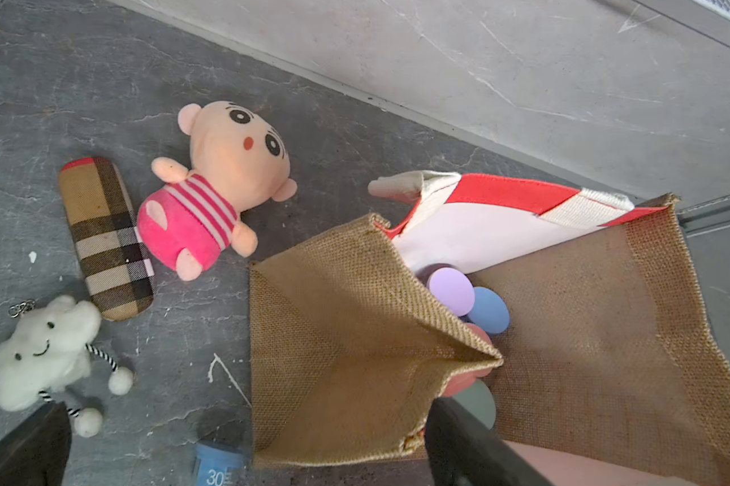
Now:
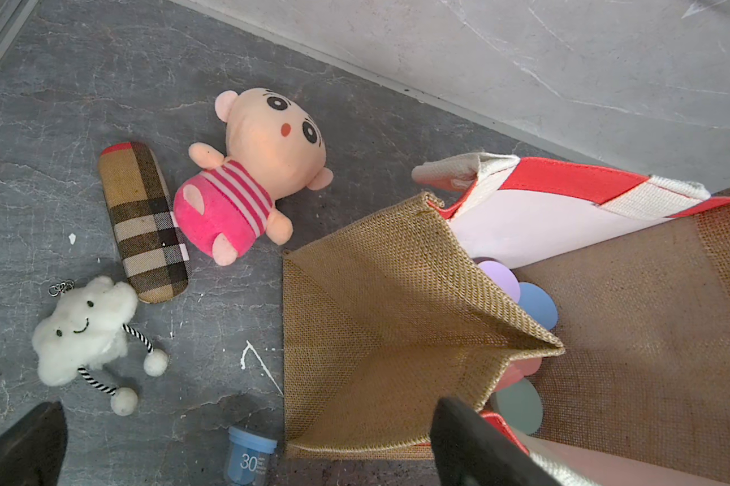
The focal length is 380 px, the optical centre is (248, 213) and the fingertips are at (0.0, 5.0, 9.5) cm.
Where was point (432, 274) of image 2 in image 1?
[382, 290]
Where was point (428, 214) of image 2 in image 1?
[375, 234]
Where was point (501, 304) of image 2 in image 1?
[445, 319]
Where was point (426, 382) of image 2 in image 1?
[378, 396]
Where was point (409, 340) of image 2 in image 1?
[368, 350]
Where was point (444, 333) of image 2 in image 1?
[399, 343]
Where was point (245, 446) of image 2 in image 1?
[211, 461]
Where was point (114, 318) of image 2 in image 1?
[76, 338]
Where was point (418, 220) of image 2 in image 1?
[367, 239]
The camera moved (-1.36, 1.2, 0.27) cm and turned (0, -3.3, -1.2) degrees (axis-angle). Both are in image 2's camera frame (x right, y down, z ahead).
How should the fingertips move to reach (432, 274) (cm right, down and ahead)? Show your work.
Match in image 1: (382, 290)
Lens distortion: small
Without the rotation = (382, 290) rotated by (0, 3.3, 1.2) degrees = (405, 295)
Disparity in x = 405 - 432 = -27 px
Pixels from centre = 405 - 248 = 157 px
Depth = (focal length * move right - pixels from centre * move ahead) / disparity = (380 * (-1.36) - 157 * 0.27) / (-27) = (-516.8 - 42.39) / (-27) = -559.19 / (-27) = 20.7 cm
Right of the camera: about 10.0 cm
Down from the camera: about 3.1 cm
From the fingertips = (right, down, depth) - fingertips = (10.0, 3.1, 20.7) - (0.0, 5.0, 9.5) = (10.0, -1.9, 11.2) cm
Between the fingers? no
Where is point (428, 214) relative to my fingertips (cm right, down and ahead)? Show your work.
Match in image 1: (375, 234)
Lens distortion: small
Without the rotation = (375, 234) rotated by (0, 3.3, 1.2) degrees = (399, 237)
Disparity in x = 399 - 428 = -29 px
Pixels from centre = 399 - 248 = 151 px
Depth = (focal length * move right - pixels from centre * move ahead) / disparity = (380 * (-1.36) - 151 * 0.27) / (-29) = (-516.8 - 40.77) / (-29) = -557.57 / (-29) = 19.2 cm
Right of the camera = (x - centre x) * depth / focal length = (428 - 248) * 19.2 / 380 = 9.1 cm
Down from the camera = (y - centre y) * depth / focal length = (214 - 213) * 19.2 / 380 = 0.1 cm
From the fingertips = (right, down, depth) - fingertips = (9.1, 0.1, 19.2) - (0.0, 5.0, 9.5) = (9.1, -4.9, 9.7) cm
Between the fingers? no
